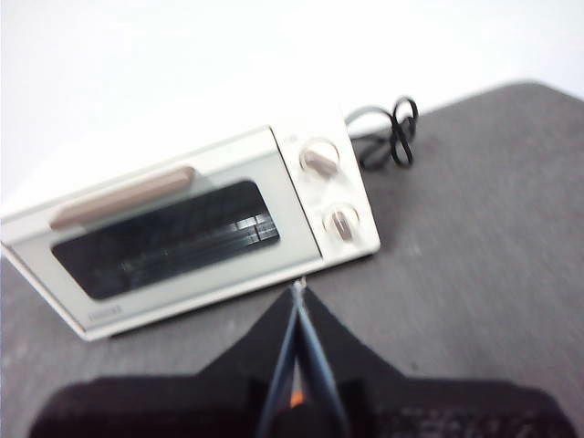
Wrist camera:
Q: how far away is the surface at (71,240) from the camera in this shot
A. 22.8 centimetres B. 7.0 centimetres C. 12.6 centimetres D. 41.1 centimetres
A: D.
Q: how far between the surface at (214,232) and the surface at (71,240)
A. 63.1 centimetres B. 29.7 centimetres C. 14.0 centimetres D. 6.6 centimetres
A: C.
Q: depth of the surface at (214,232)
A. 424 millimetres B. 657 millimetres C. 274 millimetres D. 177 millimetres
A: A.
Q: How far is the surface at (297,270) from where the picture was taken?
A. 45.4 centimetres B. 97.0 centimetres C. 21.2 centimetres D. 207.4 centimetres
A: A.
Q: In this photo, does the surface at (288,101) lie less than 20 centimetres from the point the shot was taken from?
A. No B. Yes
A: A.
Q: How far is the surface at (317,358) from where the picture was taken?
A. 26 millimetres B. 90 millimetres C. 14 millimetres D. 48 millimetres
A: B.
